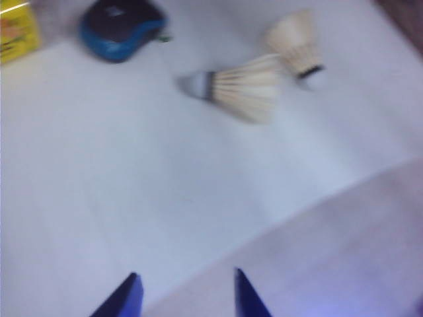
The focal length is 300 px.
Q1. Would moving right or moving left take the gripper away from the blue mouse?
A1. right

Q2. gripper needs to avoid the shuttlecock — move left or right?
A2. left

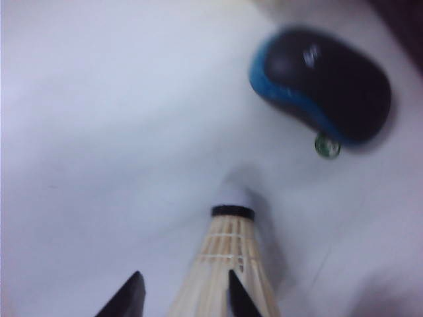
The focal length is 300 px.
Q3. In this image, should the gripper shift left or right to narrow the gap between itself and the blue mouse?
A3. right

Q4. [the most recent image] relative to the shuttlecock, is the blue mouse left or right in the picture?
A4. right

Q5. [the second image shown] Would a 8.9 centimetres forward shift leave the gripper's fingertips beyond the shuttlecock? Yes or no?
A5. yes

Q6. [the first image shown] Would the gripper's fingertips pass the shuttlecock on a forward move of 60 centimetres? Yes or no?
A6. yes

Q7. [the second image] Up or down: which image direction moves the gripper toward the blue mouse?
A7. up

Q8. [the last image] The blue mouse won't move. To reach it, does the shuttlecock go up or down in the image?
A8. up

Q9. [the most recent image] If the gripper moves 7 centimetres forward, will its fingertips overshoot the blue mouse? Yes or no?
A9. no

